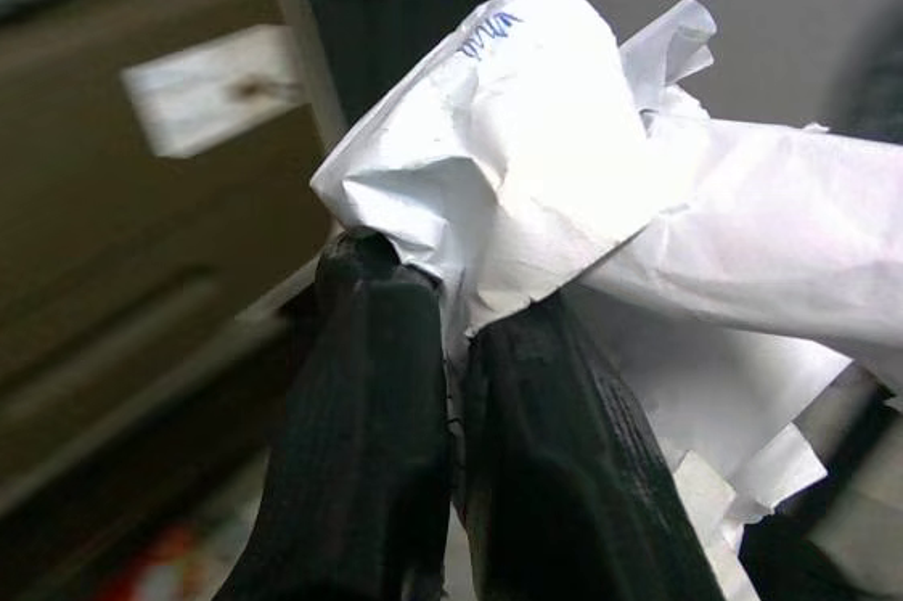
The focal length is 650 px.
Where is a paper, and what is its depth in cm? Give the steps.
Location: (198, 95)
Edges: (203, 45), (233, 135)
Span in pixels = sqrt((233 - 203)**2 + (135 - 45)**2) = 95 px
Physical span ~ 5.2 cm
Depth = focal length * physical span / span in pixels = 650 * 5.2 / 95 = 35.6 cm
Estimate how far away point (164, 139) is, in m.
0.347
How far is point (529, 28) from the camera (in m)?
0.087
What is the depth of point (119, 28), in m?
0.327
